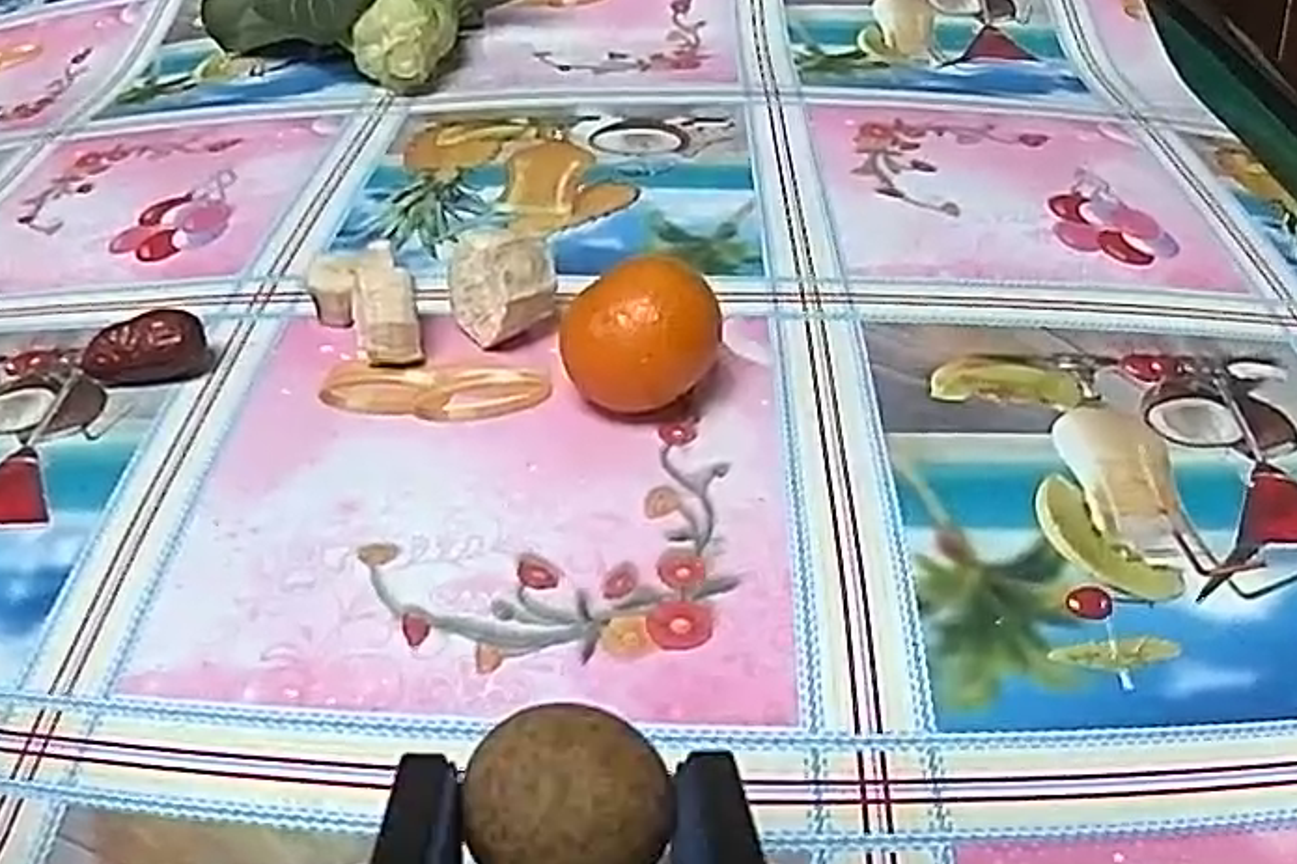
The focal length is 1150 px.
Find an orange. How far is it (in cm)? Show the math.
Pixel: (646, 329)
Edge pixels: (571, 383), (711, 290)
Size in the image = √((711 − 571)² + (383 − 290)²) = 168 px
Physical size ≈ 3.5 cm
Depth = focal length × physical size ÷ size in the image = 1150 × 3.5 ÷ 168 = 24.0 cm
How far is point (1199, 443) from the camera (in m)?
0.234
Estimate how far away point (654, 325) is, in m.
0.235
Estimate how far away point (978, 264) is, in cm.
29.7
